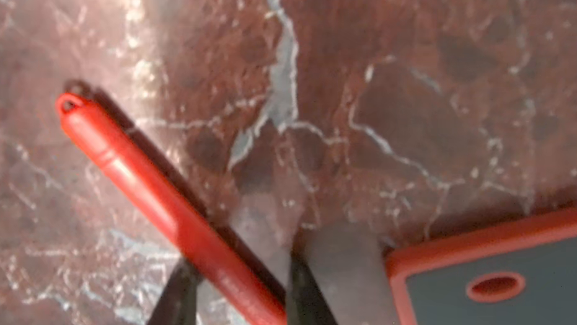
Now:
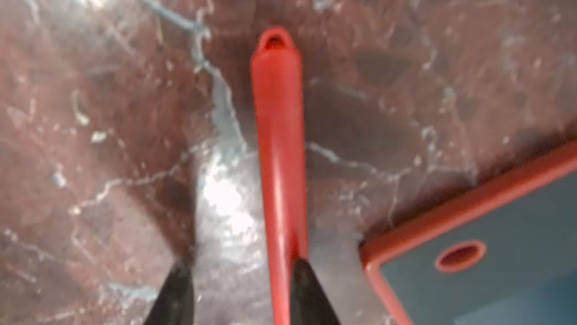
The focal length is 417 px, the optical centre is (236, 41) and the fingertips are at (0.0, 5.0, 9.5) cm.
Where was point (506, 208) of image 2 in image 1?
[557, 246]
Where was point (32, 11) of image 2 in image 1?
out of view
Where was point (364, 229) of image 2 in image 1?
[396, 234]
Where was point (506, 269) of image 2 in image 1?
[538, 312]
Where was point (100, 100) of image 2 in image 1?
[155, 24]
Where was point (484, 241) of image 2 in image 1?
[525, 276]
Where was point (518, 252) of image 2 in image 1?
[557, 297]
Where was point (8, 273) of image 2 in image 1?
[8, 193]
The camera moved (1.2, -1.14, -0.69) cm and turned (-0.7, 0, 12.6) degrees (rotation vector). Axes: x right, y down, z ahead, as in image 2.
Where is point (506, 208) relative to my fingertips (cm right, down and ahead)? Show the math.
Same point in image 1: (557, 246)
Lens distortion: small
With the camera's turn undone = (557, 246) rotated by (0.7, 0, -12.6) degrees = (592, 165)
Disparity in x = 592 - 506 = 86 px
Pixels from centre = 592 - 236 = 356 px
Depth = (focal length · move right - pixels from centre · move ahead) / disparity = (417 · 1.2 - 356 · (-0.69)) / 86 = (500.4 - (-245.64)) / 86 = 746.04 / 86 = 8.7 cm
Right of the camera ≈ 5.6 cm
Down from the camera ≈ 3.3 cm
From the fingertips = (right, down, depth) - fingertips = (5.6, 3.3, 8.7) - (0.0, 5.0, 9.5) = (5.6, -1.7, -0.8) cm
Would the fingertips close on that exact spot? no
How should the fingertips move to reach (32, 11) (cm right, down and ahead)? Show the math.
Same point in image 1: out of view, so can't triangulate
Depth ≈ 7.5 cm
Right of the camera = (x - centre x) · depth / focal length = (32 - 236) · 7.5 / 417 = -3.7 cm
Down from the camera = (y - centre y) · depth / focal length = (11 - 41) · 7.5 / 417 = -0.5 cm
From the fingertips = (right, down, depth) - fingertips = (-3.7, -0.5, 7.5) - (0.0, 5.0, 9.5) = (-3.7, -5.5, -2.0) cm
Would the fingertips close on that exact spot? no
